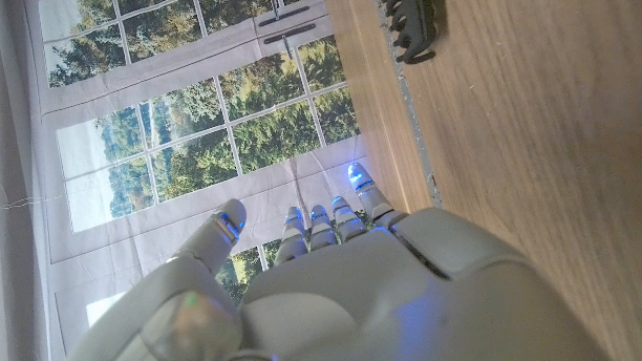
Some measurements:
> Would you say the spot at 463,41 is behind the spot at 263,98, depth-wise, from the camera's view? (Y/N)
N
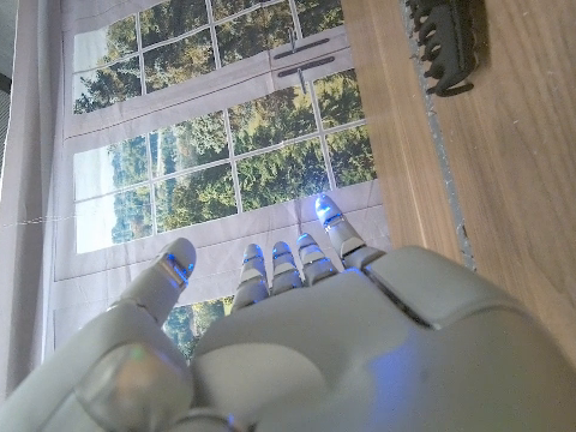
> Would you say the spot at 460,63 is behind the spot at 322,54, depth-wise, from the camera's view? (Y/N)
N
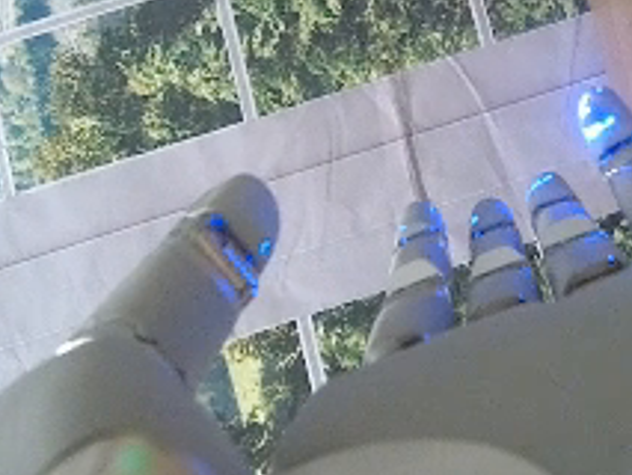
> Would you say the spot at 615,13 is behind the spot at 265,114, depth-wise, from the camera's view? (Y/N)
N
